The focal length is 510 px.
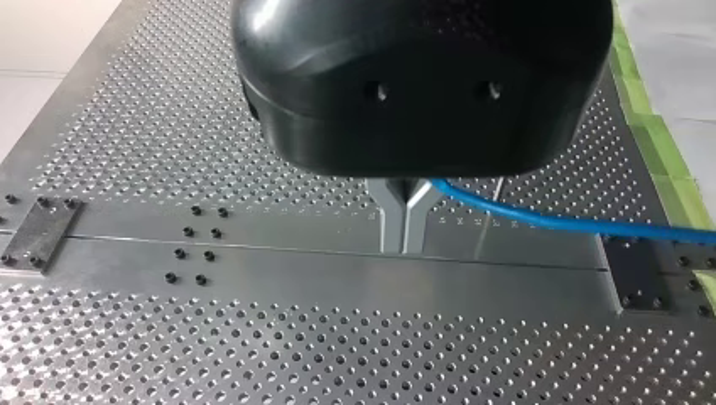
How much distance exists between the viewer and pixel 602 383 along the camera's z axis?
45.7 centimetres

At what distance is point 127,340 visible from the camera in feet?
1.56

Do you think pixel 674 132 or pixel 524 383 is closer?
pixel 524 383

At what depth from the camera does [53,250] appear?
21.04 inches

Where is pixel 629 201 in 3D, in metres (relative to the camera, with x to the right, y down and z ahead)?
(0.308, -0.020, 0.599)

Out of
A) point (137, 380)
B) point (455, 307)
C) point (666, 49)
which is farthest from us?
point (666, 49)

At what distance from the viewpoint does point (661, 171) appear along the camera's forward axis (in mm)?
633

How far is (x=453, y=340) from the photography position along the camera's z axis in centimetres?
48.2

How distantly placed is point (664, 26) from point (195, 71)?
0.77m

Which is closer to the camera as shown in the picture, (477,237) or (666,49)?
(477,237)

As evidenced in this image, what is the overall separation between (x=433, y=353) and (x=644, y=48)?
25.57 inches

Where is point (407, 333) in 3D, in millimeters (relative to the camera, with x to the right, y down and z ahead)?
(42, 109, 486)

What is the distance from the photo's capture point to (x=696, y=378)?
46.2cm

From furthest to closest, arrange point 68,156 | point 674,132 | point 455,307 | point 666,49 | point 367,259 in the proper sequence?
1. point 666,49
2. point 674,132
3. point 68,156
4. point 367,259
5. point 455,307

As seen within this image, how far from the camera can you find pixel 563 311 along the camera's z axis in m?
0.51

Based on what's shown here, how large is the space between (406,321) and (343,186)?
0.19 metres

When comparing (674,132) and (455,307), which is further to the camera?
(674,132)

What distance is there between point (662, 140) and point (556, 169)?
16.0 cm

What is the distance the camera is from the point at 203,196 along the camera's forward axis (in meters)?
0.59

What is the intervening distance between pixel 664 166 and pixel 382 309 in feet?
1.35

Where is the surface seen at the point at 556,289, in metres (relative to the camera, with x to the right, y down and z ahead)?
(0.195, 0.072, 0.521)

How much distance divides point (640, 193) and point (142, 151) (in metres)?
0.60

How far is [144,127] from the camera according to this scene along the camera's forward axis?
2.197 feet
